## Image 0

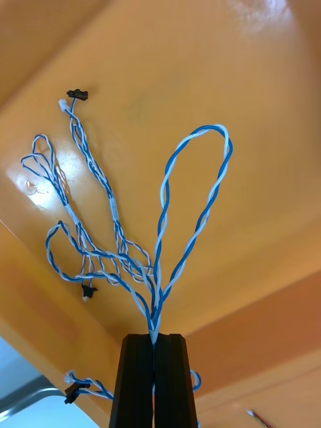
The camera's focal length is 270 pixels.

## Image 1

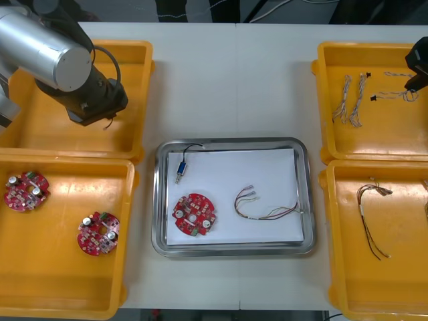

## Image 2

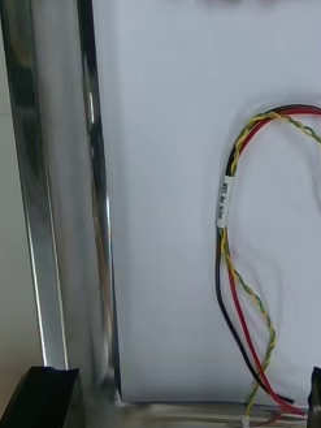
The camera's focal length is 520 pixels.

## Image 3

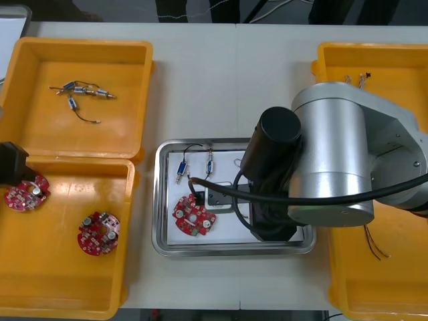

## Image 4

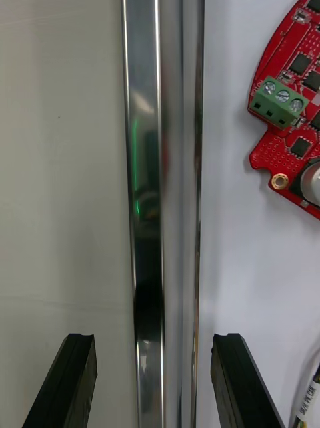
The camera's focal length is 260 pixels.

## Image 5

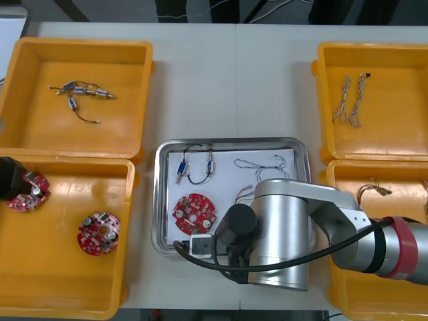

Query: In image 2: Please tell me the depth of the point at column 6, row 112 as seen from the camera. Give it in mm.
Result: About 224 millimetres
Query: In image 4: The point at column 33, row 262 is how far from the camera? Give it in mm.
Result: About 134 millimetres
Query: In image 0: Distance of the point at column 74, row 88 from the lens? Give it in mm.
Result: About 195 millimetres
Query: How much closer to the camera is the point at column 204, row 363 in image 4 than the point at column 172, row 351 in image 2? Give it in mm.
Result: 125 millimetres
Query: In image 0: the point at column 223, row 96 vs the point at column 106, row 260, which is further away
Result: The point at column 106, row 260
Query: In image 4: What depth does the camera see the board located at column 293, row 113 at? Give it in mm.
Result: About 82 millimetres
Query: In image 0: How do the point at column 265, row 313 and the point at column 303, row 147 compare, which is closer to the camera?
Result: The point at column 303, row 147
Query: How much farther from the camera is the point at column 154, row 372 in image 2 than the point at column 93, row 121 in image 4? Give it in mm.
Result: 152 millimetres
